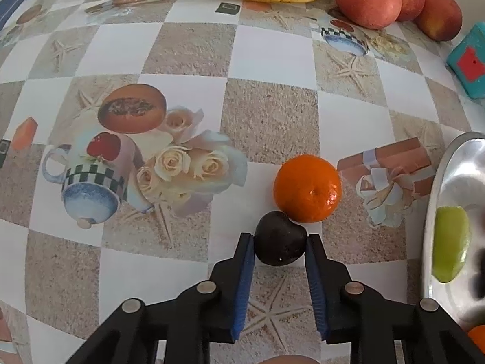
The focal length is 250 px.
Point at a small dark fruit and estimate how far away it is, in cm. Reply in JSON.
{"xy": [280, 239], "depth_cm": 11.8}
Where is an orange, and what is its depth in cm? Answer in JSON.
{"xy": [307, 189], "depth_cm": 12.2}
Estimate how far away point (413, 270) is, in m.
0.151
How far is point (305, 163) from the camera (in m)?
0.127
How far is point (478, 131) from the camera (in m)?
0.228
